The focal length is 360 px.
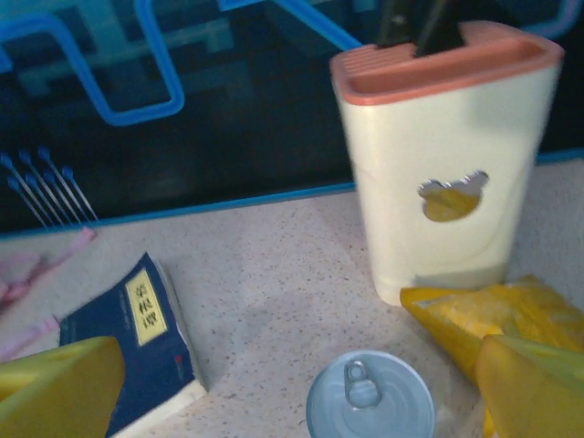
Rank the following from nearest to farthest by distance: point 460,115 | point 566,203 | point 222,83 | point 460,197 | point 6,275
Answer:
1. point 460,115
2. point 460,197
3. point 566,203
4. point 222,83
5. point 6,275

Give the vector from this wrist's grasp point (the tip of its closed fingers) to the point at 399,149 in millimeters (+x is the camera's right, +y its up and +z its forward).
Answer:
(67, 82, 137)

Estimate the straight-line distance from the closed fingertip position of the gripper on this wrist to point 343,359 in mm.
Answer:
159

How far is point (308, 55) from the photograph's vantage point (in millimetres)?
439

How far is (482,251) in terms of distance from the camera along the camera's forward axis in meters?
0.28

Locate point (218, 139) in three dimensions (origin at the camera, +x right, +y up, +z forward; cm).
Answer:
(-10.9, 12.2, 52.0)

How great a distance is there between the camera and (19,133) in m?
0.54

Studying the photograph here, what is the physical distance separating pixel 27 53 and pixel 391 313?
55.4cm

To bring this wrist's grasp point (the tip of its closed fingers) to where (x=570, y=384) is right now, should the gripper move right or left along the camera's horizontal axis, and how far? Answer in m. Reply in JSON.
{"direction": "right", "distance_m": 0.049}

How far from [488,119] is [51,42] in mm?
521

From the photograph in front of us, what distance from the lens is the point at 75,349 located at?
83 mm

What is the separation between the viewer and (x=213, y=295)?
0.40m

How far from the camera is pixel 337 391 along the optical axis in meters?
0.22

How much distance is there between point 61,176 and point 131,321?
1.139 feet

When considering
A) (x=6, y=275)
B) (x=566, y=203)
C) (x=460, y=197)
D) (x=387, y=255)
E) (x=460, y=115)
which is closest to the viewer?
(x=460, y=115)

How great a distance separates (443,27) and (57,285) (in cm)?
53.7

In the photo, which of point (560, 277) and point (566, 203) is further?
point (566, 203)

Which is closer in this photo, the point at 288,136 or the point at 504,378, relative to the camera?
the point at 504,378

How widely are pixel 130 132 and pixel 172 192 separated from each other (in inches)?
4.35

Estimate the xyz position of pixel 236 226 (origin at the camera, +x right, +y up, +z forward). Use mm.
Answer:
(-79, -6, 498)

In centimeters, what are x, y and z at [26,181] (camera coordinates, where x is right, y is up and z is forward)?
(-45.0, 7.0, 59.4)

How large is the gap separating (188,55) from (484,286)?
0.43 m

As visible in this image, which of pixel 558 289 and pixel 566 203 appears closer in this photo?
pixel 558 289

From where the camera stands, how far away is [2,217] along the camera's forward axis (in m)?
0.65

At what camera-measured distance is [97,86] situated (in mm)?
485

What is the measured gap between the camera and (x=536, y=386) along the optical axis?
2.83 inches

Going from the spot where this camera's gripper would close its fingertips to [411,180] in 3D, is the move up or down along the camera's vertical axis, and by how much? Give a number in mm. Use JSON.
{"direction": "up", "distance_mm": 64}
